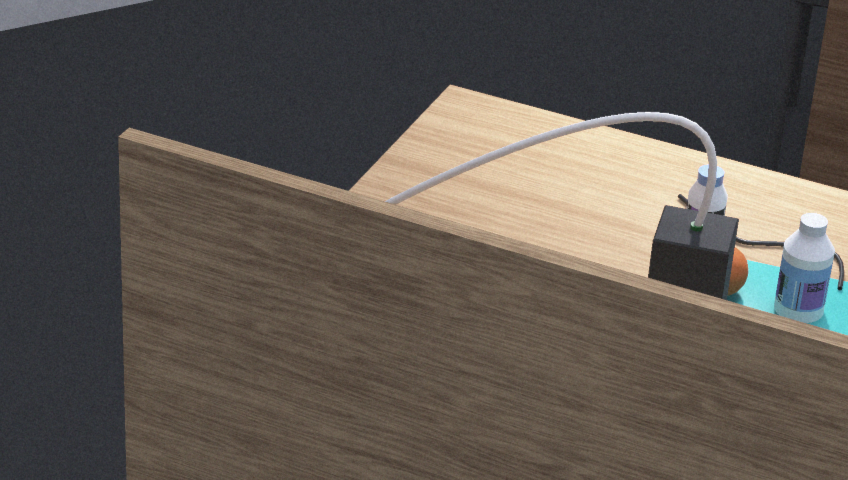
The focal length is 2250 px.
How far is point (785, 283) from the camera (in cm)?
252.7
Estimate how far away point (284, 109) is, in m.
4.67
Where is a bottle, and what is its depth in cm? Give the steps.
Pixel: (805, 271)
Edge pixels: (781, 263), (830, 271)
Size in the image = sqrt((830 - 781)^2 + (271 - 263)^2) = 50 px
Real size: about 5.4 cm
Depth = focal length * real size / size in the image = 2250 * 5.4 / 50 = 243.0 cm
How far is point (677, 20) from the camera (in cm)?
510.4
